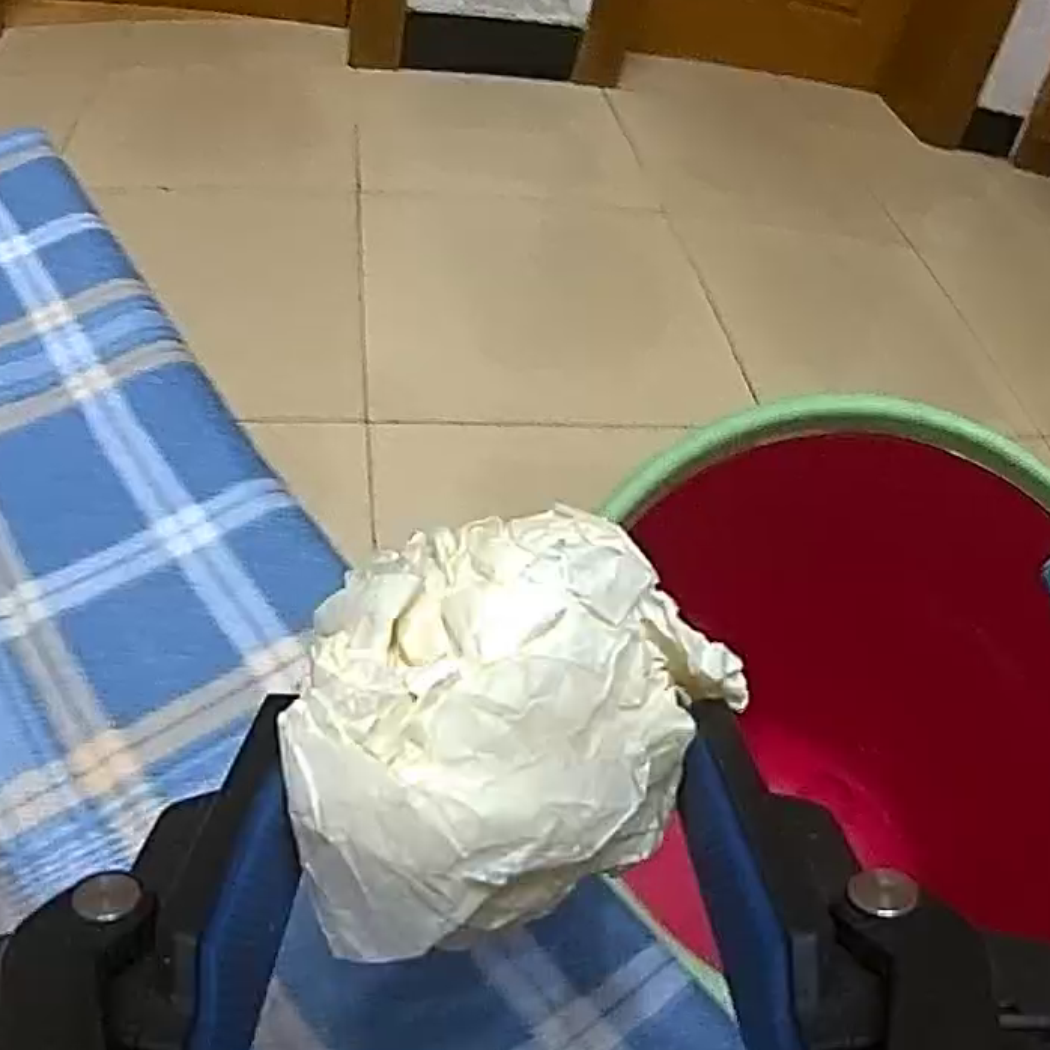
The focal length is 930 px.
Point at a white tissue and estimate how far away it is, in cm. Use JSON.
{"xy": [489, 733], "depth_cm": 10.0}
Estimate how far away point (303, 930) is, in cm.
16.5
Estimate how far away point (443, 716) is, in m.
0.10
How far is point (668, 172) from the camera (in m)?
1.55
